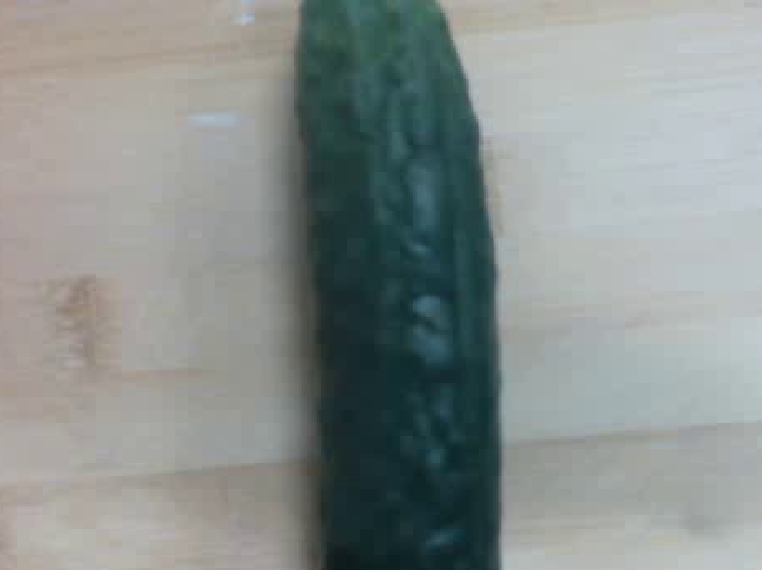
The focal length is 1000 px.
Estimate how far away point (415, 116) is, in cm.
19.9
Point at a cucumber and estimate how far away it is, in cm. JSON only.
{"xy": [397, 197], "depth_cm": 19.8}
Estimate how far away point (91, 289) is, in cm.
23.5
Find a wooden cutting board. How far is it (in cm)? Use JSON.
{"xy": [100, 483], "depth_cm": 23.3}
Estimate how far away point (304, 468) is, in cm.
23.3
